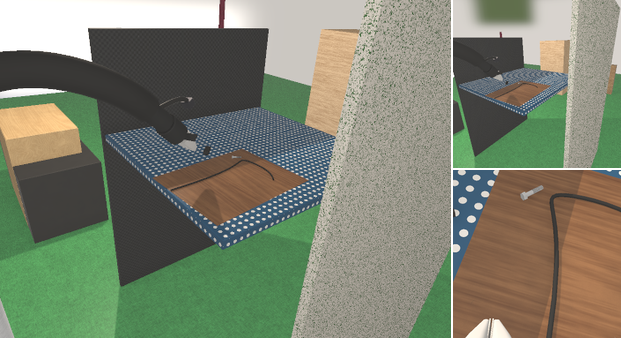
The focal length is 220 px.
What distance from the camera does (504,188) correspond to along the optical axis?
287 mm

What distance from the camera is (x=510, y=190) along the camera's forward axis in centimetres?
28.8

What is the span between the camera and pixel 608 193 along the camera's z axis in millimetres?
325

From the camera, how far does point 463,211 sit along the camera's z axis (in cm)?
25.8

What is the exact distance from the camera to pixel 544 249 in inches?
10.23

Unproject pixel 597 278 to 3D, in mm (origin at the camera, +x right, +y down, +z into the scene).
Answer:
(67, 28, 259)

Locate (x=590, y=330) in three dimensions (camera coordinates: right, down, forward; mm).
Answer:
(52, 76, 231)

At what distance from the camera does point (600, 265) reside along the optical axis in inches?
10.55

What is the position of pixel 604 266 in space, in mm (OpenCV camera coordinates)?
(77, 15, 268)

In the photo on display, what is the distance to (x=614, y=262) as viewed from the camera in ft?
0.901

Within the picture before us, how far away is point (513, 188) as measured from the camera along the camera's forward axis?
11.45 inches

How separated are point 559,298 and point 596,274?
0.182 feet

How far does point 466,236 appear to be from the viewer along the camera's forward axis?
9.61 inches
